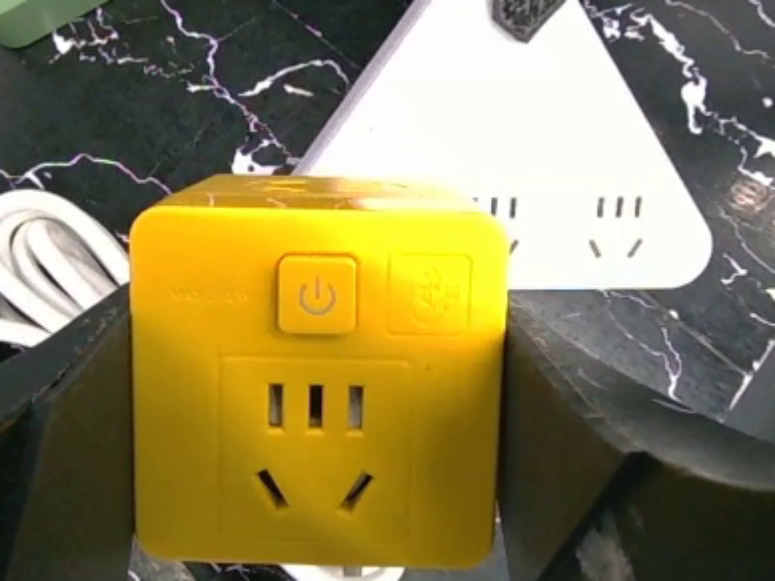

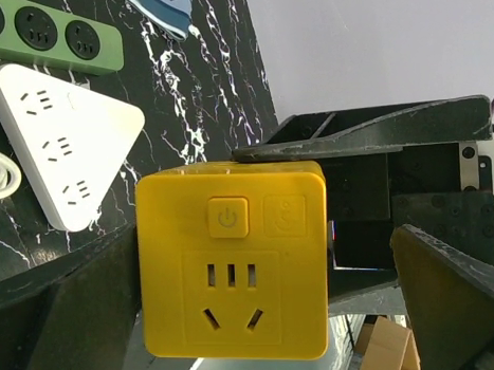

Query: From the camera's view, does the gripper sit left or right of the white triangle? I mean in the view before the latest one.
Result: left
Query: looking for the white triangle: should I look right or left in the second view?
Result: left
